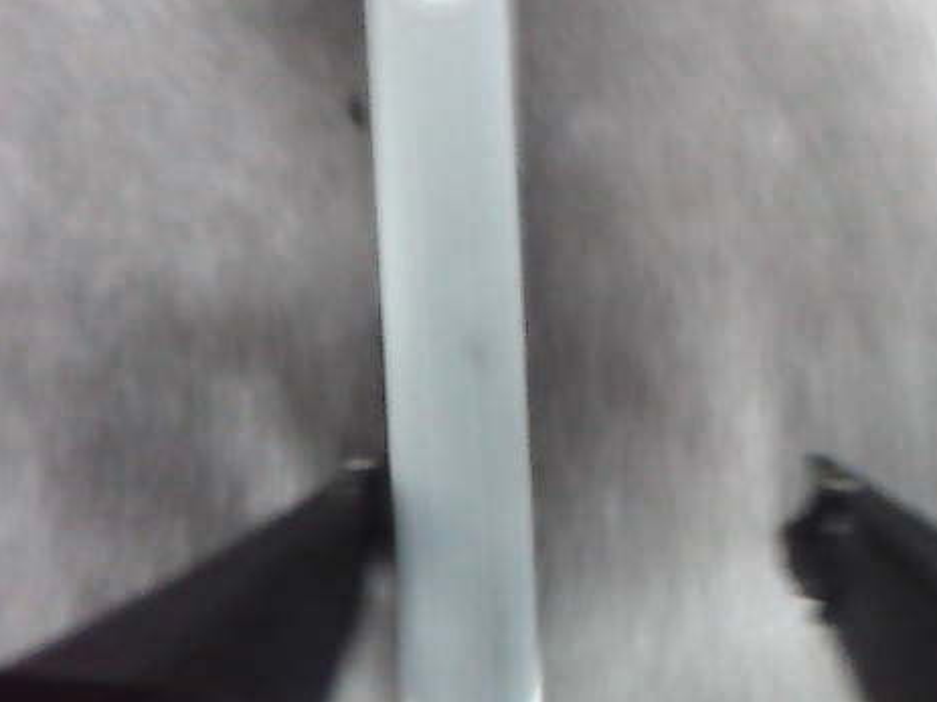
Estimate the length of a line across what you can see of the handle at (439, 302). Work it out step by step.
True size ≈ 1.9 cm
Edges: (381, 305), (523, 300)
Size in pixels = √((523 − 381)² + (305 − 300)²) = 142 px
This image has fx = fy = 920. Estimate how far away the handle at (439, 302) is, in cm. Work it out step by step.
Distance = focal length × true size / size in pixels = 920 × 1.9 / 142 = 12.3 cm
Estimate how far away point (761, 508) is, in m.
0.14
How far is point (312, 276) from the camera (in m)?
0.14
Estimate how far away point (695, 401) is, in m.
0.14
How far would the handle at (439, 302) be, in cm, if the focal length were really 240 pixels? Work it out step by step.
Distance = focal length × true size / size in pixels = 240 × 1.9 / 142 = 3.2 cm
